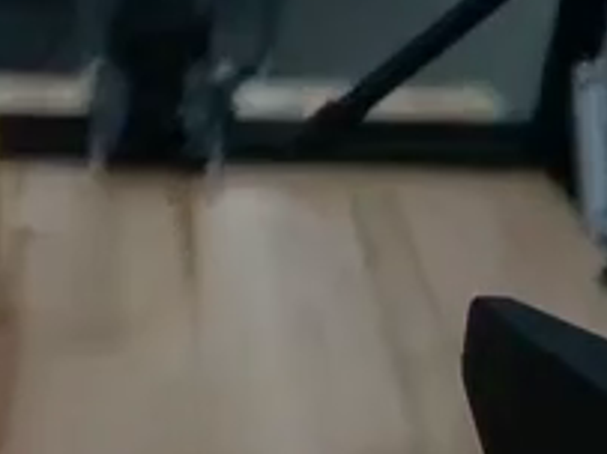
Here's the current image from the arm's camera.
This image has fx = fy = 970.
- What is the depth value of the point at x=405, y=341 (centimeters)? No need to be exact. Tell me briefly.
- The point at x=405, y=341 is at a depth of 70 cm.
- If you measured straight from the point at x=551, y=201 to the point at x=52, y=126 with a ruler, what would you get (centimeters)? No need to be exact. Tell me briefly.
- The 3D distance between the point at x=551, y=201 and the point at x=52, y=126 comes to 46 cm.
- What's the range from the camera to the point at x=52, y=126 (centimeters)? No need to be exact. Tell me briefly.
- The range from the camera to the point at x=52, y=126 is 91 cm.
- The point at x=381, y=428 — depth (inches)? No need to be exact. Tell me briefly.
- From the viewpoint of this photo, the point at x=381, y=428 is 24 in away.
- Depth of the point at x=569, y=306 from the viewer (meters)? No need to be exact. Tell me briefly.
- Seen from the camera, the point at x=569, y=306 lies at a depth of 0.76 m.
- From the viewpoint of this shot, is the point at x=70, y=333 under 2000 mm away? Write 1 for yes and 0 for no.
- 1
